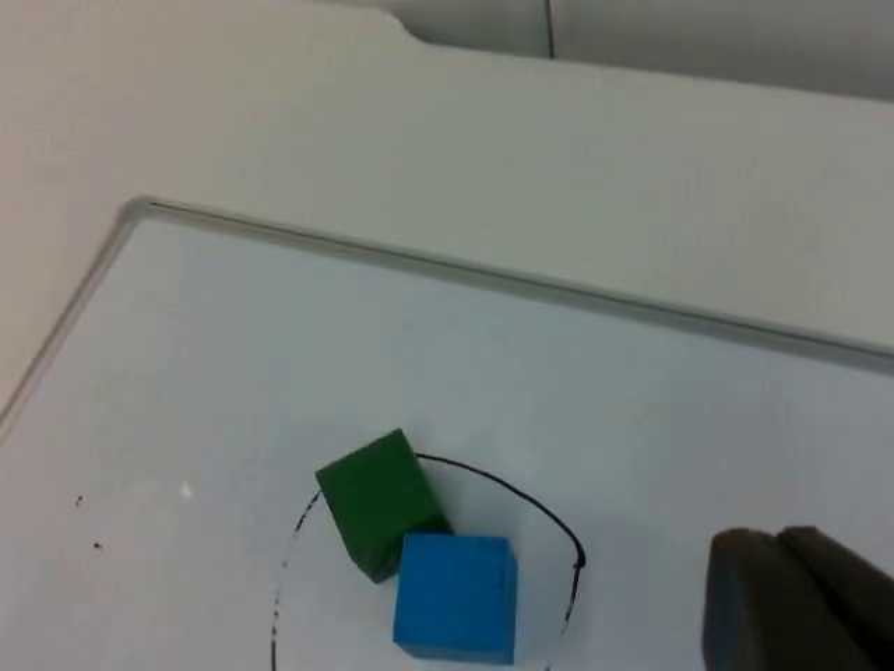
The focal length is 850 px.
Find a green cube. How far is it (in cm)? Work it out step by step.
Pixel: (377, 489)
Endpoints: (355, 452), (402, 544)
Size in pixels = √((402 - 355)² + (544 - 452)²) = 103 px
Actual size ≈ 5.2 cm
Distance from the camera = focal length × actual size / size in pixels = 850 × 5.2 / 103 = 42.9 cm
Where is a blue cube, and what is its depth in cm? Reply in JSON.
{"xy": [454, 614], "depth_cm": 38.3}
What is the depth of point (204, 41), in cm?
68.5
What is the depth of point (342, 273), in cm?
55.1
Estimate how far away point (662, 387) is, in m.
0.47
